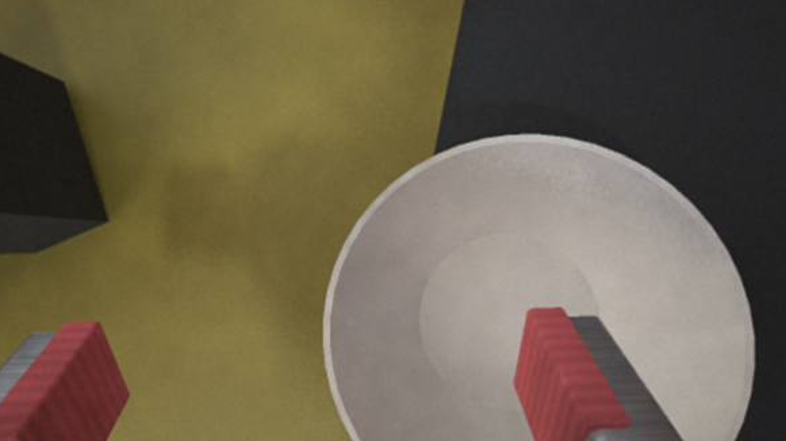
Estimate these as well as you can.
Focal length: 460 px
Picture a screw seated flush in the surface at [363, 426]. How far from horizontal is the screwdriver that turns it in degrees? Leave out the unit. 22
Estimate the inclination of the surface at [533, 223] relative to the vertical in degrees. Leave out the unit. 52
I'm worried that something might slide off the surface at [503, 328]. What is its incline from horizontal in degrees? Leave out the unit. 0
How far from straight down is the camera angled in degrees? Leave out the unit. 6
